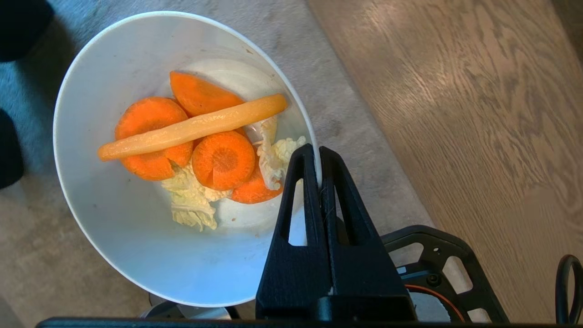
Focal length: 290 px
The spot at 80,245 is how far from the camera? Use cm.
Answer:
About 97.2 cm from the camera.
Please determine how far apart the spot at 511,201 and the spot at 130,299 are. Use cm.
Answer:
119.1 cm
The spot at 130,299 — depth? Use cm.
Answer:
Depth: 98.8 cm.
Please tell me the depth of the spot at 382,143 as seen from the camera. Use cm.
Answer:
73.4 cm from the camera.
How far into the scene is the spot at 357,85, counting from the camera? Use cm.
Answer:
The depth is 71.7 cm.
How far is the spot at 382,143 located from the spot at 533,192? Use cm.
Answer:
About 38.4 cm apart.
